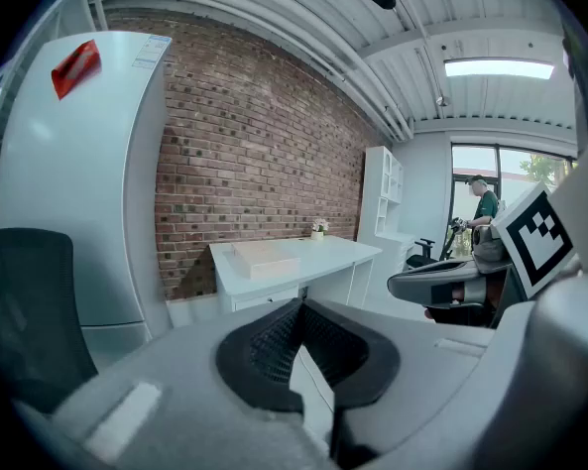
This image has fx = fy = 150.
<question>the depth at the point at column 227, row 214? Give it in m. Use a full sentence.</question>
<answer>Relative to the camera, the point at column 227, row 214 sits at a depth of 0.969 m.</answer>
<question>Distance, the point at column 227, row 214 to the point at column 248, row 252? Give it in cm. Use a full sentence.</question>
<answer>The distance of the point at column 227, row 214 from the point at column 248, row 252 is about 43.2 cm.</answer>
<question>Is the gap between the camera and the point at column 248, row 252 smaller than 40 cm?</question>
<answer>No.</answer>
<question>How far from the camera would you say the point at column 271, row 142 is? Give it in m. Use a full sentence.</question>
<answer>The point at column 271, row 142 appears at a camera distance of 1.027 m.</answer>
